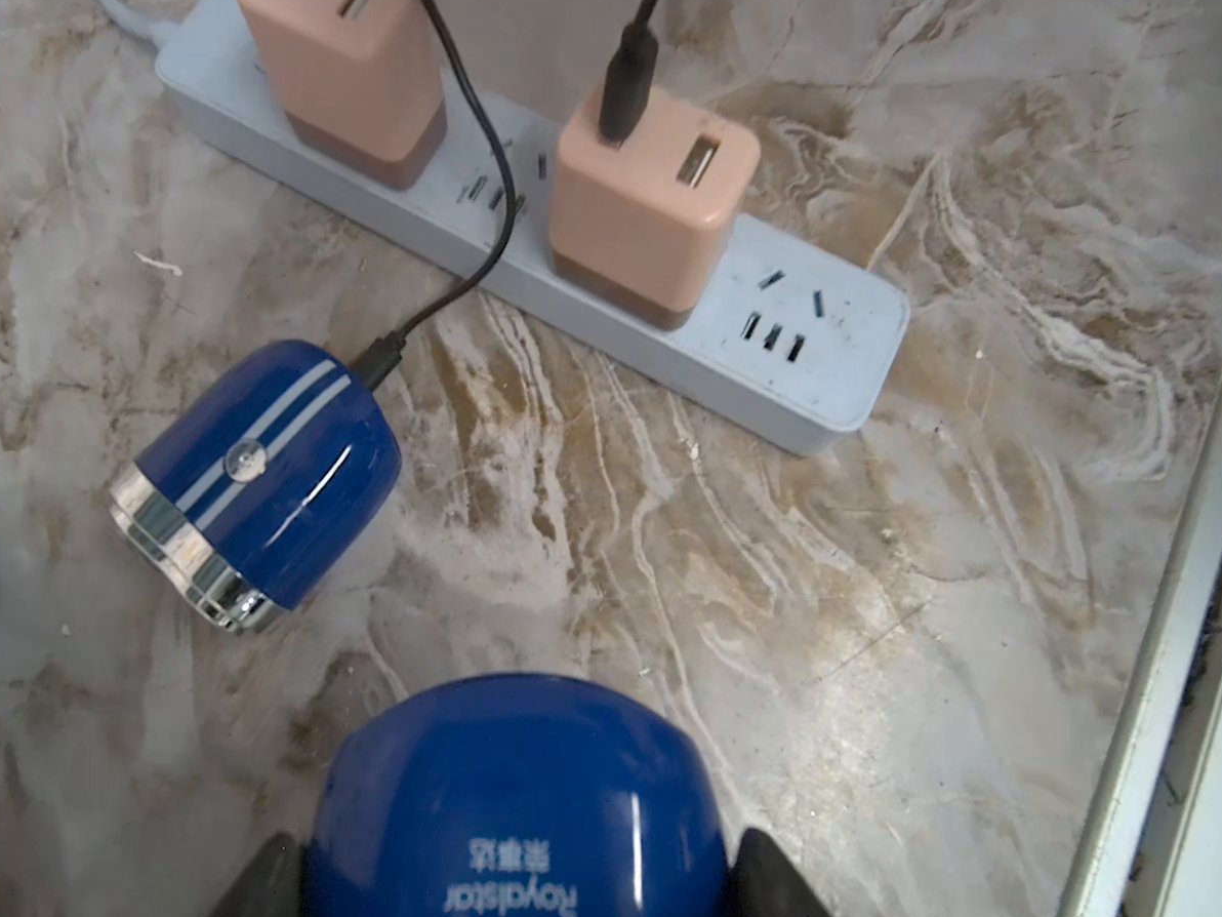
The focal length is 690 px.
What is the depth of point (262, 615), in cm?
17.2
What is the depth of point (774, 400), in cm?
18.2
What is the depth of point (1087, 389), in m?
0.210
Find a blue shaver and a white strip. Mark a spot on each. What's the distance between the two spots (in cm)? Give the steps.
Blue shaver: at (261, 481), depth: about 17.2 cm
White strip: at (323, 365), depth: about 18.4 cm
Gap across the image: about 3.1 cm
Depth gap = 18.4 - 17.2 = 1.2 cm
Total distance = sqrt(gap across the image^2 + depth gap^2) = sqrt(3.1^2 + 1.2^2) = 3.3 cm
